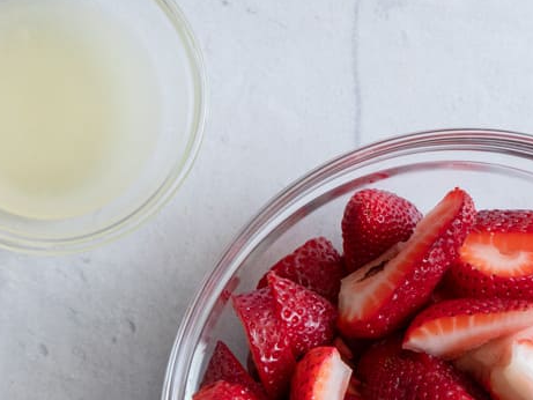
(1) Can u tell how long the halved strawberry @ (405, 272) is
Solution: 1.9 in
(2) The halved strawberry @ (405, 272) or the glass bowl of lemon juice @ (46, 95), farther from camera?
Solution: The glass bowl of lemon juice
